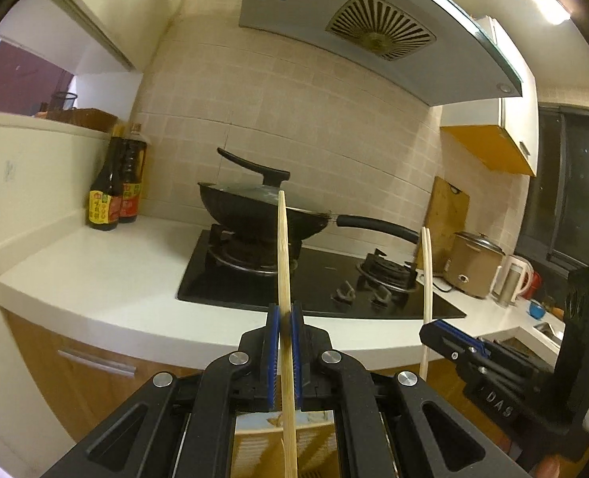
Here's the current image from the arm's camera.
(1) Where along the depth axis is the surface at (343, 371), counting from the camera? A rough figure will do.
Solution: 7cm
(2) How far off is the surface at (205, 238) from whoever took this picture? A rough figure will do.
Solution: 63cm
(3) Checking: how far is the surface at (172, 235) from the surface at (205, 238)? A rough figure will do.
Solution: 9cm
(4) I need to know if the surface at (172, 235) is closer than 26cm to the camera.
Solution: No
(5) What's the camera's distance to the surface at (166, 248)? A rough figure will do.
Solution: 50cm
